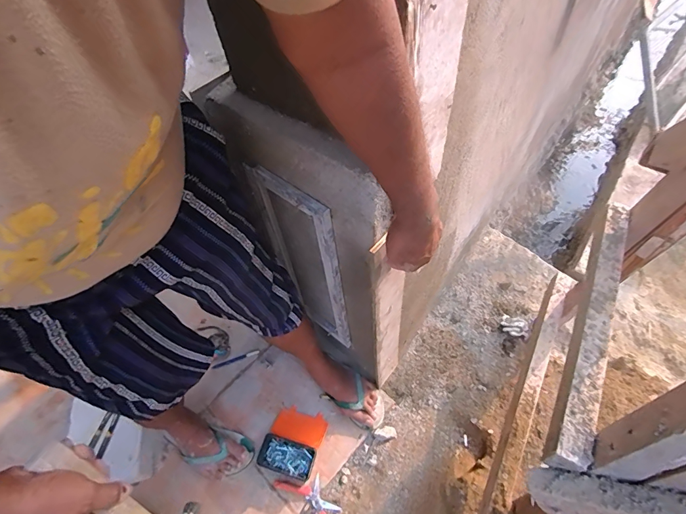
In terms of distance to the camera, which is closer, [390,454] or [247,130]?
[247,130]

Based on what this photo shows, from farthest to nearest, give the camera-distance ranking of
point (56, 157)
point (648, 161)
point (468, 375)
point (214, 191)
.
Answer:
1. point (468, 375)
2. point (648, 161)
3. point (214, 191)
4. point (56, 157)

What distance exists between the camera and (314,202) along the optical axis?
61.5cm

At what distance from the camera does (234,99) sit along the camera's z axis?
0.627 metres

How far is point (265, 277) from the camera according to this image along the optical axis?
693 millimetres

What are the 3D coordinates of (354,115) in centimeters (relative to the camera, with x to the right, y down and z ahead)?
(1.0, -12.6, 34.0)

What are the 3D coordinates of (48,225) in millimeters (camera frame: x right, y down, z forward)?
(-170, -18, 222)

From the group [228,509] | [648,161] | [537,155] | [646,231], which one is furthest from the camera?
[537,155]

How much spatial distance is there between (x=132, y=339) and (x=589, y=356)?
673 millimetres

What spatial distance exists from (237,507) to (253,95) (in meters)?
0.967

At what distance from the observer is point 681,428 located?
1.199ft

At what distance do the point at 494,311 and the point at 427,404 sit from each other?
38.9 cm

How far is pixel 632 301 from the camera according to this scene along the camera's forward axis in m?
1.386

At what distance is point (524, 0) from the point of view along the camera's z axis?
64.1 cm

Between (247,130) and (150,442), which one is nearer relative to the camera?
(247,130)

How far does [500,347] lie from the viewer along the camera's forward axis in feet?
3.952

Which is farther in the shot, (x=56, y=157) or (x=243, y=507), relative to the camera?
(x=243, y=507)

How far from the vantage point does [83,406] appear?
3.816 ft

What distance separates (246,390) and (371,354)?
0.445 metres

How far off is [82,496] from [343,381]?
0.701 m

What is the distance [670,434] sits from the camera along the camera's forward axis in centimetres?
37.3

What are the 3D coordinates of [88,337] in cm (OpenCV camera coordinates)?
(-33.2, 10.6, 50.0)

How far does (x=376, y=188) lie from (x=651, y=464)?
17.19 inches
